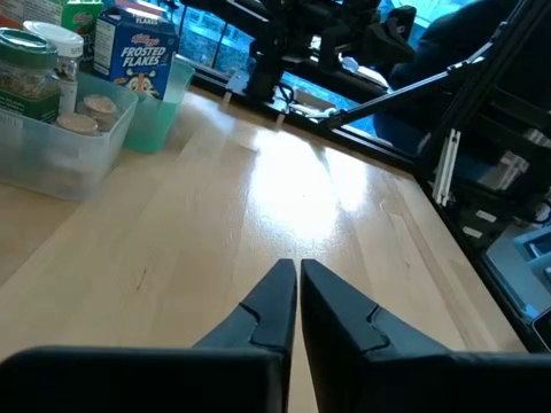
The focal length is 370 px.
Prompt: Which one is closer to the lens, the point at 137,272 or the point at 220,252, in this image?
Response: the point at 137,272

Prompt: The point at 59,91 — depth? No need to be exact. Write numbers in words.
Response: twenty-eight centimetres

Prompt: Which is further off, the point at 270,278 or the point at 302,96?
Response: the point at 302,96

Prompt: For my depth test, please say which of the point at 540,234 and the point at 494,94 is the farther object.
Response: the point at 540,234

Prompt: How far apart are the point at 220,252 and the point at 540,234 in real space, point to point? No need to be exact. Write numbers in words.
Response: two hundred four centimetres

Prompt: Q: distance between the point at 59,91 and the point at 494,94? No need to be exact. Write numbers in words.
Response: seventy-one centimetres

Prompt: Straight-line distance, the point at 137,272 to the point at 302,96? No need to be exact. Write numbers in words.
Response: sixty-one centimetres

